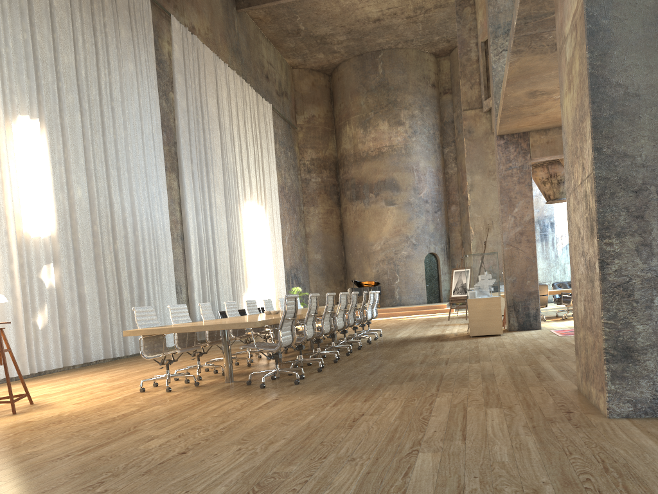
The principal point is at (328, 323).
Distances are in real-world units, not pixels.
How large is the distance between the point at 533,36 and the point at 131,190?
8.92m

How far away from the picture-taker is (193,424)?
4.65 m

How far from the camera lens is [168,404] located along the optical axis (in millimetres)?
5704

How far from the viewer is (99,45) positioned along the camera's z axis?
11.7 metres

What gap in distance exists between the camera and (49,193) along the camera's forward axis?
10078 mm

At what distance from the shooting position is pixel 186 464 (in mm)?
3453

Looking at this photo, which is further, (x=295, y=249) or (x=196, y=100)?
(x=295, y=249)

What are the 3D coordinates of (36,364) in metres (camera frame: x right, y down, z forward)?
(-4.89, 0.68, 9.43)

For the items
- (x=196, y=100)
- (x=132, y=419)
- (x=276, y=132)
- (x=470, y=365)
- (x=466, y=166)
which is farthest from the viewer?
(x=276, y=132)

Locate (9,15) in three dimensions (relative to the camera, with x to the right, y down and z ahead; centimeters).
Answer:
(-535, -516, 947)

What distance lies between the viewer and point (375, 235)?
25315 millimetres

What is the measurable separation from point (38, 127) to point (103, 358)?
439 cm

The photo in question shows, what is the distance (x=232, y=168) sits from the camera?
59.4 feet

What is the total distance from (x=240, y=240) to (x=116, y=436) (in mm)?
14307

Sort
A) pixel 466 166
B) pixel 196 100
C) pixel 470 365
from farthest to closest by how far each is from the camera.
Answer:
pixel 466 166 → pixel 196 100 → pixel 470 365

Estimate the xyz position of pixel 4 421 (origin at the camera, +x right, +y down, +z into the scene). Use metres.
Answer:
(-3.16, 0.95, 5.49)

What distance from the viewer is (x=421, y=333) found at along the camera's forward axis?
12.6m

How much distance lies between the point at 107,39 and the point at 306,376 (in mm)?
9441

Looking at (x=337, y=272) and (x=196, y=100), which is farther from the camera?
(x=337, y=272)

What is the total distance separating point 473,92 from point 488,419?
53.4 feet

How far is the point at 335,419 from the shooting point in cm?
442

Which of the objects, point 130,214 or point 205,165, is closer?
point 130,214

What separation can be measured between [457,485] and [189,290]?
43.2 feet
